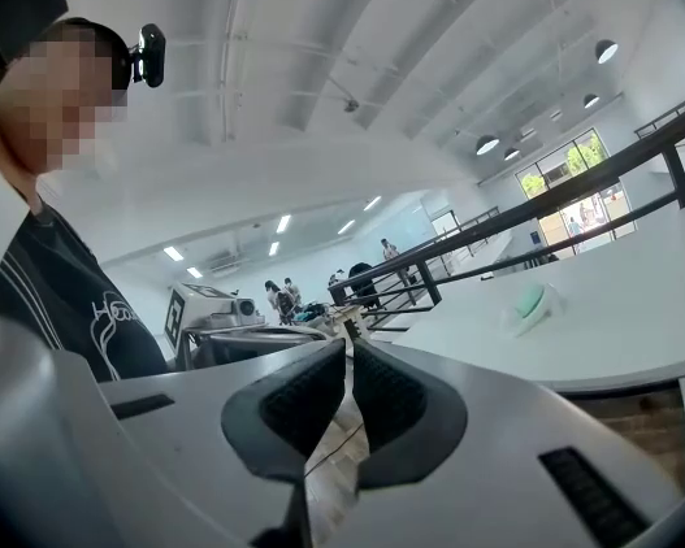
### How far away from the viewer does the point at (303, 92) sit, in cm? Answer in JSON.
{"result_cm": 163}

### closest to cam between the point at (430, 126) and the point at (471, 155)? Answer in JSON.
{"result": "point at (430, 126)"}

### What depth would a depth sensor at the camera report for the point at (226, 168), in cm? Answer in JSON.
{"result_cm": 206}

### From this vantage point, how far off is the point at (358, 192), in cm? Answer in JSON.
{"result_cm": 304}

